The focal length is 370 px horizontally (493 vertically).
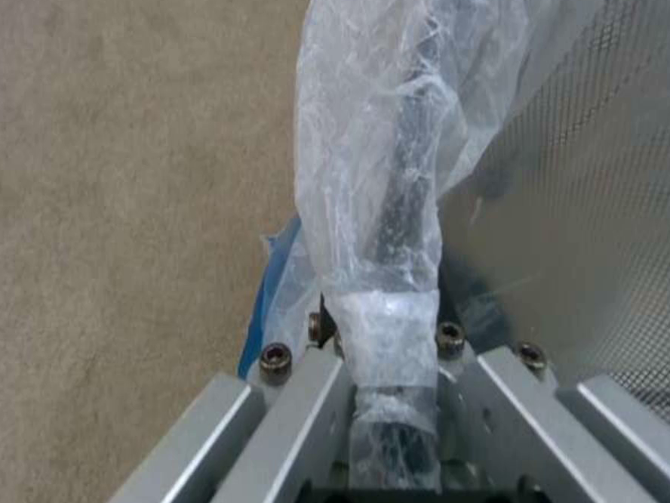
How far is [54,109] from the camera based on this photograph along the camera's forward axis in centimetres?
45.8

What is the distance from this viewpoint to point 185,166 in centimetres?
44.0

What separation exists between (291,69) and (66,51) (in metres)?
0.30

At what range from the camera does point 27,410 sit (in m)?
0.35

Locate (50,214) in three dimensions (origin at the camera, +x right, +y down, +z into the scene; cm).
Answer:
(-31.5, -3.1, 41.2)

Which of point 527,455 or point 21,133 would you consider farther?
point 21,133

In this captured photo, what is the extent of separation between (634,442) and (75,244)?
1.561 feet

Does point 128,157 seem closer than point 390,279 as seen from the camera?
No

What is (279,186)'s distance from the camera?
0.44 metres

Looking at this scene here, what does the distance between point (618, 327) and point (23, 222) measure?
1.788 ft

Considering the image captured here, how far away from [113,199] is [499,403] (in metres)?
0.45

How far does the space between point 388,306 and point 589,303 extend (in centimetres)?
18.2

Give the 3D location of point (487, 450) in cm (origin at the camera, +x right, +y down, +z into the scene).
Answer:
(3.6, 3.5, 8.6)

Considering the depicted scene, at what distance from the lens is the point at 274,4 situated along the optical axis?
53.7 centimetres

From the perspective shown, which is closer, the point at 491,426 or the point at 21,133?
the point at 491,426

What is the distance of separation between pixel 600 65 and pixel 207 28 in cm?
48.7

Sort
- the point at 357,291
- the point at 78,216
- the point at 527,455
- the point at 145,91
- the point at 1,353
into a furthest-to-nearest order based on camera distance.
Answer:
the point at 145,91 → the point at 78,216 → the point at 1,353 → the point at 357,291 → the point at 527,455

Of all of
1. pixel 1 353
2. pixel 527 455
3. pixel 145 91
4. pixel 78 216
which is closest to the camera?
pixel 527 455

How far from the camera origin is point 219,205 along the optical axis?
0.43m

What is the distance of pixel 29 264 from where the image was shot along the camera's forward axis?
1.286 ft

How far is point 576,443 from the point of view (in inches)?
2.56

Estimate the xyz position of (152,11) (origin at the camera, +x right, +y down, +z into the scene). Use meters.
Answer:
(-0.256, -0.253, 0.521)

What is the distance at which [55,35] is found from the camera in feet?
1.63
